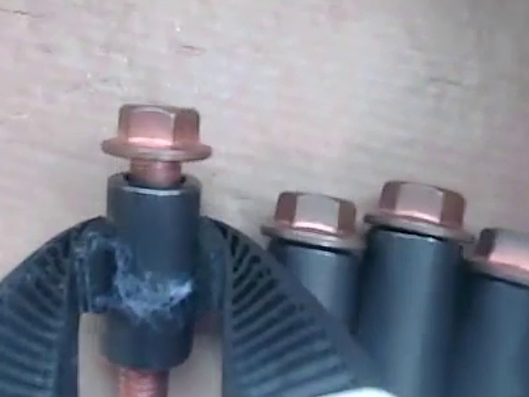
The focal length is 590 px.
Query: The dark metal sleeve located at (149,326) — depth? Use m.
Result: Approx. 0.110m
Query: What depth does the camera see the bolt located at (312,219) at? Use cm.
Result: Approx. 12.4cm
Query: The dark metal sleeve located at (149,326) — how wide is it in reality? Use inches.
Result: Approx. 0.6in
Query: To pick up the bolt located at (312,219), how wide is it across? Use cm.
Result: Approx. 1.1cm
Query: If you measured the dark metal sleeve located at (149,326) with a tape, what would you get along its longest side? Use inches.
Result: Approx. 1.4in
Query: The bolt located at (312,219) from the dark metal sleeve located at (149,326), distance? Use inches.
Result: Approx. 1.5in
